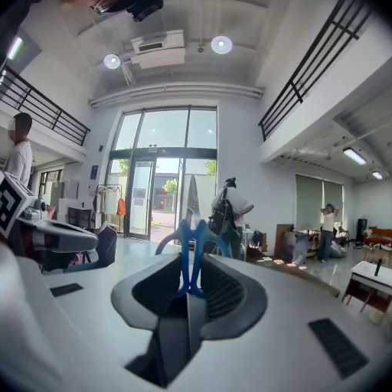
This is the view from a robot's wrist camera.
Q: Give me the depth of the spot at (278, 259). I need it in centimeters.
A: Approx. 233.5 centimeters
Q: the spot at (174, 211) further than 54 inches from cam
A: Yes
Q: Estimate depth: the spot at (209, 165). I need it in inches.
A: Approx. 125.0 inches
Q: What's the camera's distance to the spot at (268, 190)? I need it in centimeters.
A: Approx. 277.3 centimeters
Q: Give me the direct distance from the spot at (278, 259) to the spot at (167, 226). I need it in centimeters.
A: Approx. 303.9 centimeters
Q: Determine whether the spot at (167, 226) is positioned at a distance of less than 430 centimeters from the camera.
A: Yes
